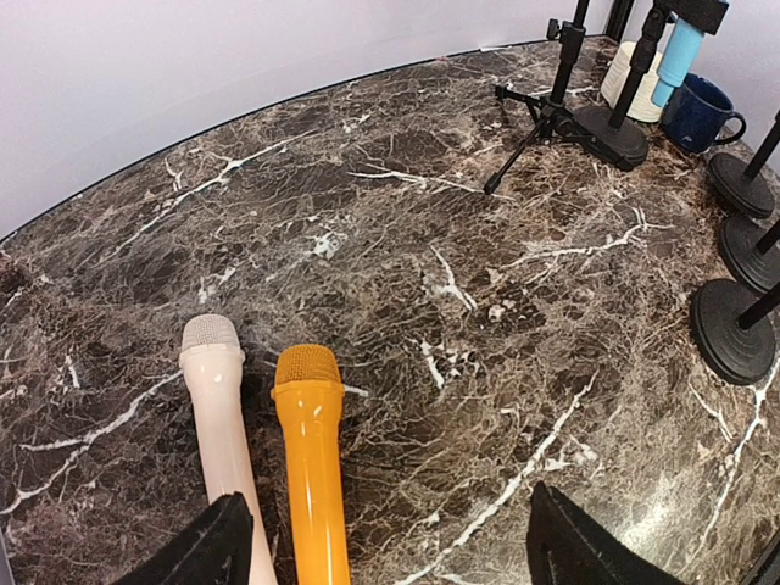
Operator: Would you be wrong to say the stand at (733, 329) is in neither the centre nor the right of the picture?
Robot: yes
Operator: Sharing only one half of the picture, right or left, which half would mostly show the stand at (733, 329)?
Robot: right
